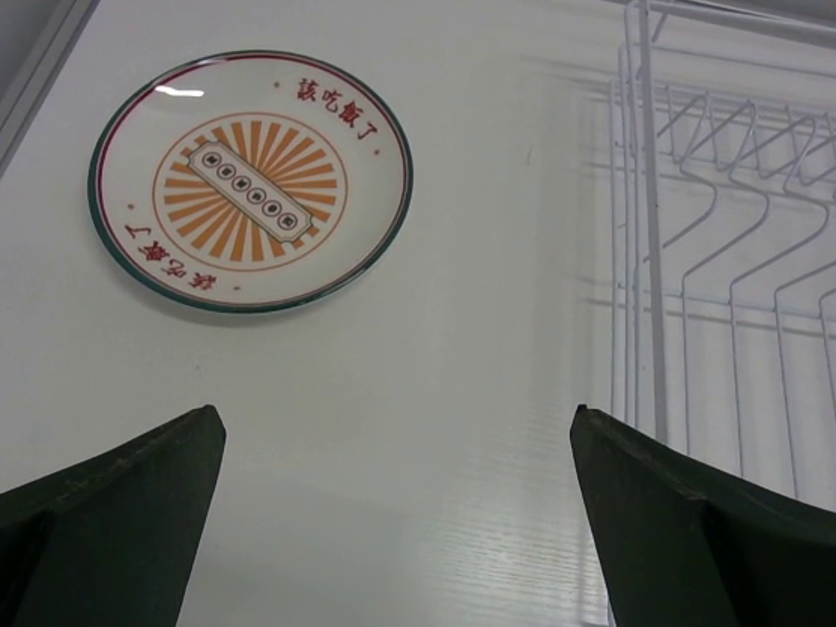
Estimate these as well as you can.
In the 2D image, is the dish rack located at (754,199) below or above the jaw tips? In the 2D image, the dish rack located at (754,199) is above the jaw tips.
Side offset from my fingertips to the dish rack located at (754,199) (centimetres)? My estimate is 25.5 cm to the right.
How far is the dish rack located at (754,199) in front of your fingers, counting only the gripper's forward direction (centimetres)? Roughly 27.8 cm.
